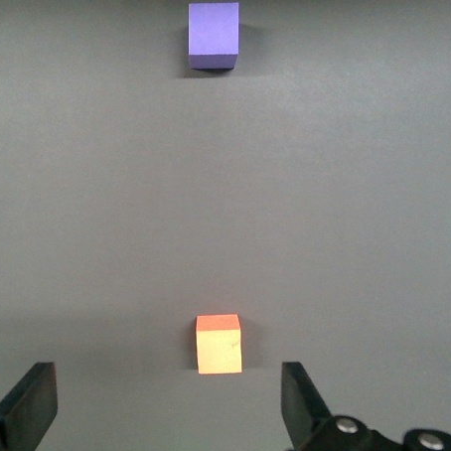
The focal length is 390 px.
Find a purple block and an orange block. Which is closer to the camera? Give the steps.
Purple block: pixel (213, 35), depth ≈ 47.5 cm
Orange block: pixel (220, 345), depth ≈ 53.4 cm
Comparison: 47.5 < 53.4
Answer: purple block
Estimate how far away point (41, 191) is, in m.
0.568
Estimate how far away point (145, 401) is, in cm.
61.1
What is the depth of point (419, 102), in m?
0.524
